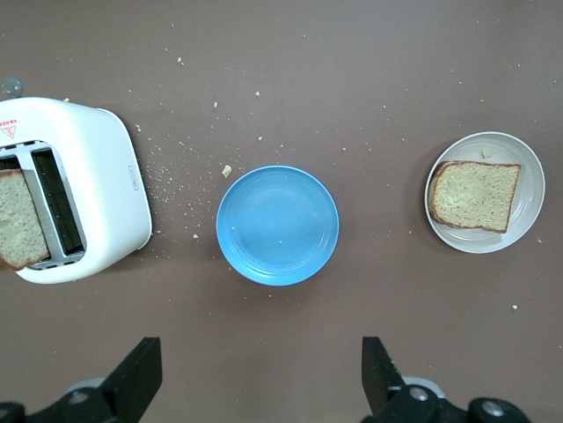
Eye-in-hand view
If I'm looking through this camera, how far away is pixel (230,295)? Approx. 23.3 in
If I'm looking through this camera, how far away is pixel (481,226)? Approx. 21.8 in
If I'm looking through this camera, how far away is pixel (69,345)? Approx. 23.7 in
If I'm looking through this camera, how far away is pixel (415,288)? Approx. 23.4 in
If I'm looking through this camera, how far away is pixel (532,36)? Approx. 20.8 in
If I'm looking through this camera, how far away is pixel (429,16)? Approx. 20.5 in
